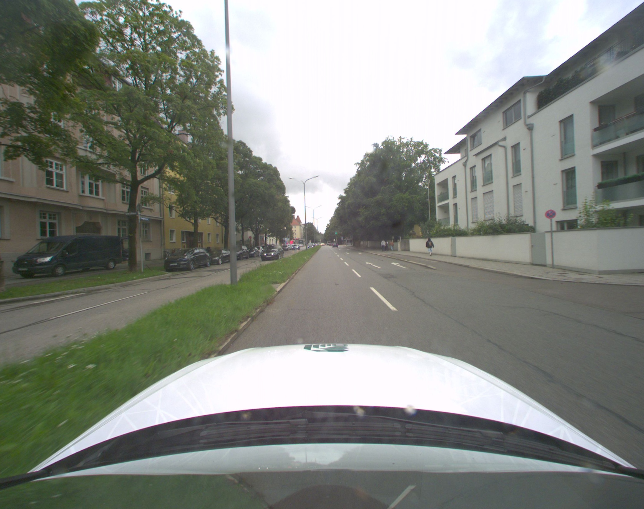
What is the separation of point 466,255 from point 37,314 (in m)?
22.4

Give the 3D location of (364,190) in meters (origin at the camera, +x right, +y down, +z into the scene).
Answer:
(7.60, -11.37, 47.53)

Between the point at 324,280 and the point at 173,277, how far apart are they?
9387mm

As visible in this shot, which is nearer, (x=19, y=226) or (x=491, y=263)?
(x=491, y=263)

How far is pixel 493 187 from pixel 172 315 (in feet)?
78.2

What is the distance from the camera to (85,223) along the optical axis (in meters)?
22.4

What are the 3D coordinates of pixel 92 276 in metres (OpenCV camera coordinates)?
(-13.93, 1.27, 16.45)

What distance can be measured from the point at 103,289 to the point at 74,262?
7643 mm

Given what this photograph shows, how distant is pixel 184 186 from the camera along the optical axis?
63.4 ft

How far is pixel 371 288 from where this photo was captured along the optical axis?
28.7ft

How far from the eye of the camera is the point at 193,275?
51.2ft

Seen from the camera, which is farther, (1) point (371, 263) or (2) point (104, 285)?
(1) point (371, 263)

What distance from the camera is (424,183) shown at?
47318 millimetres

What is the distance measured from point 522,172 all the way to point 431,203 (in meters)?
22.2

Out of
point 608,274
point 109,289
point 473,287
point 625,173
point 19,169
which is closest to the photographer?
point 473,287

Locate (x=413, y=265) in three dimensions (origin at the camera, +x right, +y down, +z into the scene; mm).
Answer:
(6032, 723, 17730)

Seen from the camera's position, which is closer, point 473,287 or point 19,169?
point 473,287

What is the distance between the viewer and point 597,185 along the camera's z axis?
13650mm

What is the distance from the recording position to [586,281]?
946 cm

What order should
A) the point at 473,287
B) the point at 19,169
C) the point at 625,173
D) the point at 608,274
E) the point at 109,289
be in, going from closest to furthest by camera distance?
the point at 473,287 < the point at 608,274 < the point at 109,289 < the point at 625,173 < the point at 19,169

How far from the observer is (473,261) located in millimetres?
17330

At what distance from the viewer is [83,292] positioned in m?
11.1

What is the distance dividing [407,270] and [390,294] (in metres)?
6.89
